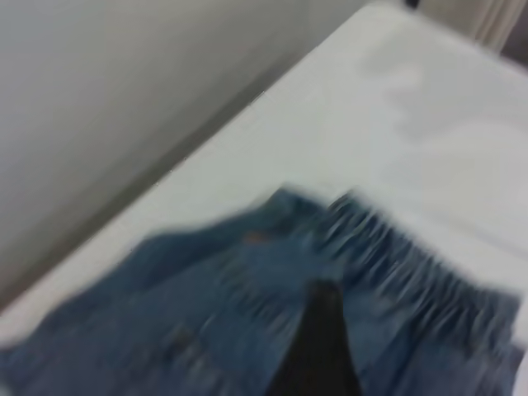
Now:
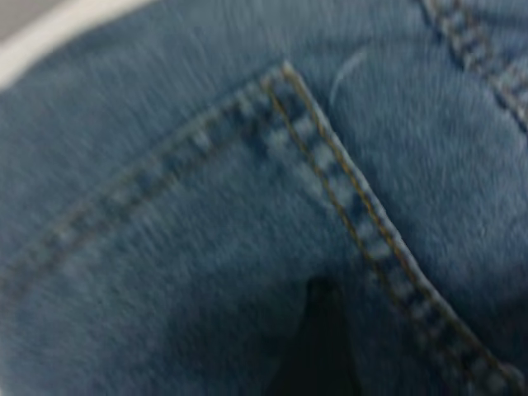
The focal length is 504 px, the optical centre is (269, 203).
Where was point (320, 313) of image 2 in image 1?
on the gripper
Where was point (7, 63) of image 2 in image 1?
[31, 315]
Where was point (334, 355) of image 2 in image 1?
on the gripper
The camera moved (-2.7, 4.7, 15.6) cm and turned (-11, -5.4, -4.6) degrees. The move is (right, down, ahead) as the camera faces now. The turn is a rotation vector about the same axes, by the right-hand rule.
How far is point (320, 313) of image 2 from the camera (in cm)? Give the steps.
Same point in image 1: it moves with the camera, so can't triangulate
Depth by eye ~ 10.8 cm
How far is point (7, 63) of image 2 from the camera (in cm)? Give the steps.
Same point in image 1: (31, 315)
Lens distortion: small
Without the rotation = (31, 315) rotated by (11, 5.4, 4.6) degrees = (87, 198)
Disparity in y = 198 - 63 = 135 px
Pixels from centre = 198 - 203 = -5 px
Depth = (focal length * move down - pixels from centre * move ahead) / disparity = (504 * 4.7 - (-5) * 15.6) / 135 = (2368.8 - (-78)) / 135 = 2446.8 / 135 = 18.1 cm
